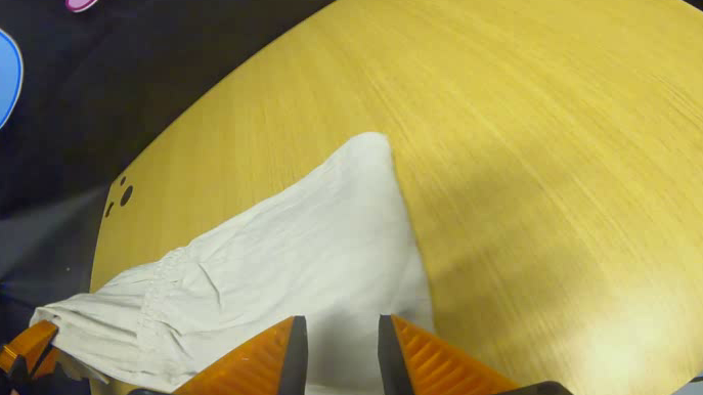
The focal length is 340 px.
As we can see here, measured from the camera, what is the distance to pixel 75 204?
2.058 ft

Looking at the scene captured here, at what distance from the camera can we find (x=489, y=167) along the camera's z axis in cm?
24.3

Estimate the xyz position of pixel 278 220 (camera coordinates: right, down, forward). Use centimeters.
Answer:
(-7.1, 2.6, 31.2)

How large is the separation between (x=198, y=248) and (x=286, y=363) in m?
0.286

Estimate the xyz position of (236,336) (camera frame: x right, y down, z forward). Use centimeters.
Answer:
(-10.0, 14.1, 25.5)

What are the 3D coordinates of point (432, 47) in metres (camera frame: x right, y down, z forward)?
(0.101, -0.205, 0.352)

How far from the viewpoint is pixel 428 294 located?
8.54 inches

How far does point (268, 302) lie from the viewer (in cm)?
26.1

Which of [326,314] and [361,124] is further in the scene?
[361,124]

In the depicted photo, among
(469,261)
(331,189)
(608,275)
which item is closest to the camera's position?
(608,275)

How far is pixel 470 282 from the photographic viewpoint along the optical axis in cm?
20.8

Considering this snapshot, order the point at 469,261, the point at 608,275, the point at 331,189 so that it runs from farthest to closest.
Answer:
1. the point at 331,189
2. the point at 469,261
3. the point at 608,275

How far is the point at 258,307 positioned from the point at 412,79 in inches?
12.16

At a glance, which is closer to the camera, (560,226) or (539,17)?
(560,226)

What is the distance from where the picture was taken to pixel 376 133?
1.025 feet

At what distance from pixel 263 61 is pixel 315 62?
16.3 cm

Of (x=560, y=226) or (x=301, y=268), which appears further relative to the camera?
(x=301, y=268)

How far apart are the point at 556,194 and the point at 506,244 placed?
55 millimetres

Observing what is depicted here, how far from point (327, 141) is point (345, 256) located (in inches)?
6.50

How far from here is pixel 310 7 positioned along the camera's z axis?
0.548 metres

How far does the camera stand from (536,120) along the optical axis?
23.8 cm

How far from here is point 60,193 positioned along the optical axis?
22.95 inches

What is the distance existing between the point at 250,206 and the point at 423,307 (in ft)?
0.799
